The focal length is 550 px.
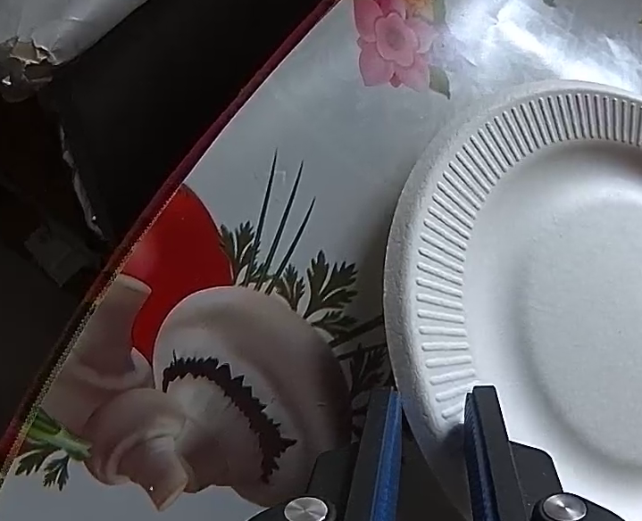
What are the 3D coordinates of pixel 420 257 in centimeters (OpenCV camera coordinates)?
(2.5, -0.1, 13.7)

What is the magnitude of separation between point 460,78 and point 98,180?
0.711ft

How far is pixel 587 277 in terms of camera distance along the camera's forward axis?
0.155 metres

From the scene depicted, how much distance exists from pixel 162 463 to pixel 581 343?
120 millimetres

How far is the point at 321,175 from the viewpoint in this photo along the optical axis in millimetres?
155

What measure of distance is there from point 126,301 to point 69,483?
0.046 meters

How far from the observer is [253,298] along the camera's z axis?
13.9 cm

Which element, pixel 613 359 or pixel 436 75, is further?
pixel 436 75

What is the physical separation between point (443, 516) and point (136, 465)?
7.8cm

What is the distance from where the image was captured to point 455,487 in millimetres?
114

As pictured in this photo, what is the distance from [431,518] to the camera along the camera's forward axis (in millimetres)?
127

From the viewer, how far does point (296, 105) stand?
5.97 inches

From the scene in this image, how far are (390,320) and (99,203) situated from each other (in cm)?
26.5

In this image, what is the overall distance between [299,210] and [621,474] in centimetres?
12.0

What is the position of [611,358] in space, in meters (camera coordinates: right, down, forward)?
(0.086, 0.030, 0.147)

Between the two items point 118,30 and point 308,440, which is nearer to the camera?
point 308,440

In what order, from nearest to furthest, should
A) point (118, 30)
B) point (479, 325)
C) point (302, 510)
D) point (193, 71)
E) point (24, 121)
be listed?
point (302, 510) → point (479, 325) → point (118, 30) → point (193, 71) → point (24, 121)

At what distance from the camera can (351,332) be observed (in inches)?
5.62

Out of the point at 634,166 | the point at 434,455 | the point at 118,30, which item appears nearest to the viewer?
the point at 434,455

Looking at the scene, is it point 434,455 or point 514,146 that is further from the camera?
point 514,146

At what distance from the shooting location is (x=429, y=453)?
118 mm

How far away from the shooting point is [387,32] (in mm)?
172

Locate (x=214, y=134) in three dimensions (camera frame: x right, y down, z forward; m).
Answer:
(-0.028, -0.032, 0.138)
